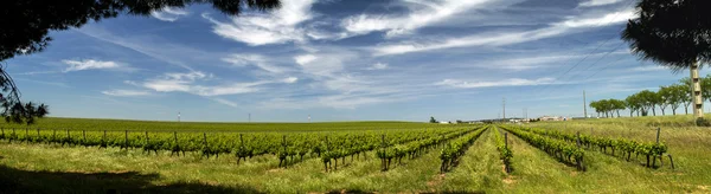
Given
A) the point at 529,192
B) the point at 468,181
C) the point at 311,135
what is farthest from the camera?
the point at 311,135

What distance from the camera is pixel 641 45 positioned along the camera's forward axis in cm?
816

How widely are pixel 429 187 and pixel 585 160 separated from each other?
10.9 m

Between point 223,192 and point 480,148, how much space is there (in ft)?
72.1

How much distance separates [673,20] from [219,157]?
75.6ft

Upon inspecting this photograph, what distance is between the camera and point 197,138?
36.8 meters

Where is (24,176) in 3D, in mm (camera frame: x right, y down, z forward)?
(-10887, 2629, 12242)

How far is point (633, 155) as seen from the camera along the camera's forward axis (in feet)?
69.7

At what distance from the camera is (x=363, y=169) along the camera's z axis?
16.5 m

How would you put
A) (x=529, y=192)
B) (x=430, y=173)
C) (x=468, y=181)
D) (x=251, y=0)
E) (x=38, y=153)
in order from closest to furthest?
(x=251, y=0)
(x=529, y=192)
(x=468, y=181)
(x=430, y=173)
(x=38, y=153)

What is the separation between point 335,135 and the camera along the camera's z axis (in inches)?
1905

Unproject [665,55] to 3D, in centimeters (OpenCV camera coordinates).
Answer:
(659, -89, 792)

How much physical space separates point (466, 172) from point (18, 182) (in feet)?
47.3

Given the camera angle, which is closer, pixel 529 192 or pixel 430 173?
pixel 529 192

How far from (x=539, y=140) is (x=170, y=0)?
85.7ft

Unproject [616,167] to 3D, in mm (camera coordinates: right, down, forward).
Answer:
(10803, 2915, 15398)

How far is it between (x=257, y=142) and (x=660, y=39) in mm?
28754

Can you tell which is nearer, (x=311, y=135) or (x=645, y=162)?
(x=645, y=162)

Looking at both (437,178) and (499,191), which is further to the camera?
(437,178)

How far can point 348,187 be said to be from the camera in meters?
12.3

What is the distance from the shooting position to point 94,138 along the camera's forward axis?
3550cm

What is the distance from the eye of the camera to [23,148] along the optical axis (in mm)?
29172

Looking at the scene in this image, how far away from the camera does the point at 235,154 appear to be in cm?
2375
